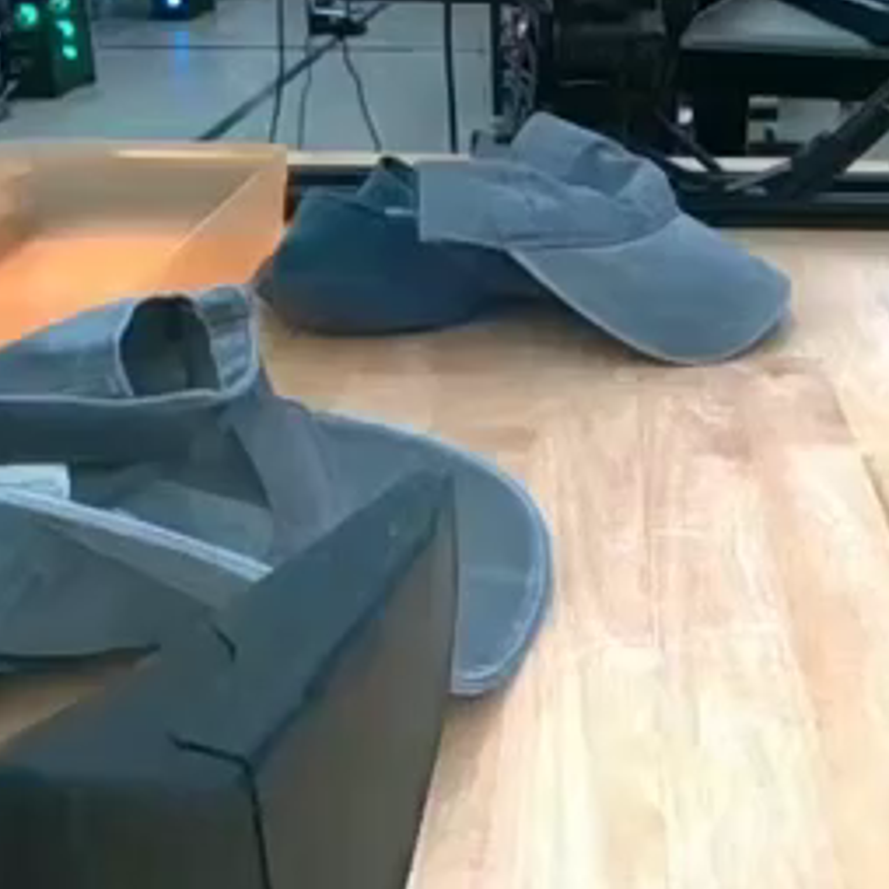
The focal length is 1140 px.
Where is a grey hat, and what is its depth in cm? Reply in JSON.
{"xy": [565, 204], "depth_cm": 56.8}
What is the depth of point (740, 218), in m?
0.768
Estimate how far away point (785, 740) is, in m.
0.330
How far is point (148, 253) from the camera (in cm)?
70.9
